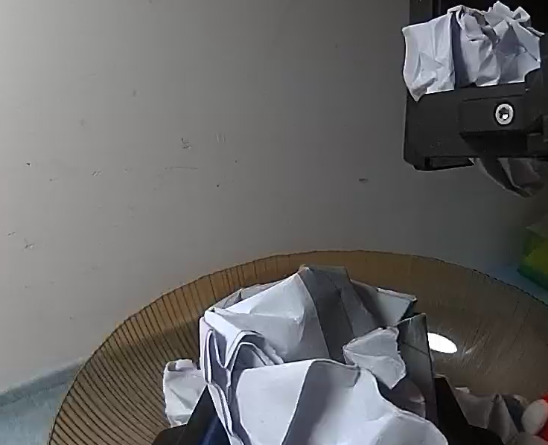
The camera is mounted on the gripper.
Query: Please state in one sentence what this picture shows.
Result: The picture shows crumpled white paper above a ribbed brown container, with a black mechanical part and more crumpled paper at the upper right.
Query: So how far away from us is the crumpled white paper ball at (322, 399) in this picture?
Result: 78 mm.
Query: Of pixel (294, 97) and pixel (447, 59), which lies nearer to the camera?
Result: Pixel (447, 59).
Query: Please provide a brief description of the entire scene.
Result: A wide, ribbed, brownish container stands before a plain, lightly marked grey wall, with a mass of crumpled white paper in the foreground. A black mechanical part with more crumpled paper around it enters from the upper right. Small portions of a green and yellow object and a red and white object are visible along the right edge.
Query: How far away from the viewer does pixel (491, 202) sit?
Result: 371 mm.
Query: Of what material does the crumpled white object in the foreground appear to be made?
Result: It appears to be made of paper.
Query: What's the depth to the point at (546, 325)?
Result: 213 mm.
